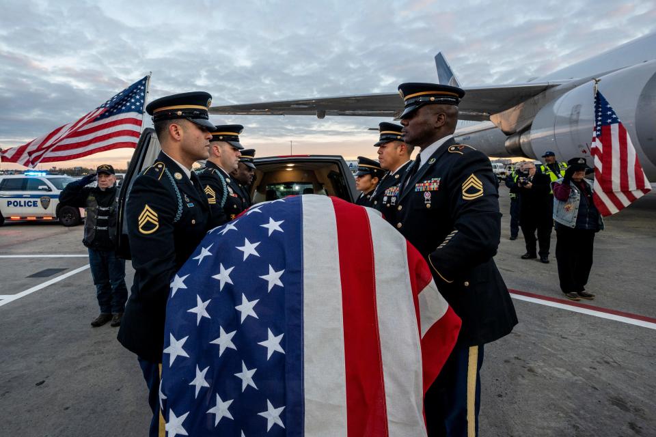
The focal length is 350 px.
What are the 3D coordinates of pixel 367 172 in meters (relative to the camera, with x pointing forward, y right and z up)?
(4.81, 0.55, 0.64)

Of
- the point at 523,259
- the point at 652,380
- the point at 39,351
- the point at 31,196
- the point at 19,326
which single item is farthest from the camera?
the point at 31,196

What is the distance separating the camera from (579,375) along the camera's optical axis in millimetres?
2789

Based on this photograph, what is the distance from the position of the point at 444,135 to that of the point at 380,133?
174 cm

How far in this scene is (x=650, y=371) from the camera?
9.27 feet

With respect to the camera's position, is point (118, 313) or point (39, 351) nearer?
point (39, 351)

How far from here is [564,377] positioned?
277cm

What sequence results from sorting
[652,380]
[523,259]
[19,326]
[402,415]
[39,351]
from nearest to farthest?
1. [402,415]
2. [652,380]
3. [39,351]
4. [19,326]
5. [523,259]

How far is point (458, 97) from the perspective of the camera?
2.02m

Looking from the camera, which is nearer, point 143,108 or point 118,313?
point 143,108

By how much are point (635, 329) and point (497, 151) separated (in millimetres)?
18242

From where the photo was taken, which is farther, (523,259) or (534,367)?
(523,259)

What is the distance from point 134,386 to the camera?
2.76m

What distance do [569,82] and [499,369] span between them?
38.3 feet

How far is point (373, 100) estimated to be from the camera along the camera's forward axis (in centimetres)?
1422

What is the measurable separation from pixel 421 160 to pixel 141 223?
58.2 inches

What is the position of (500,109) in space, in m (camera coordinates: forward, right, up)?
(14.18, 7.02, 4.43)

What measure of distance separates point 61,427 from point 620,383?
4003 mm

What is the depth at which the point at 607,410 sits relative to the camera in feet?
7.73

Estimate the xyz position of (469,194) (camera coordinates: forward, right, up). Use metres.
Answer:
(1.55, 0.63, 0.11)

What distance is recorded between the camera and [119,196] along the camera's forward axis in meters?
2.75

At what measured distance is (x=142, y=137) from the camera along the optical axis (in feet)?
9.78

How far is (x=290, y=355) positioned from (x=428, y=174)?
1215mm
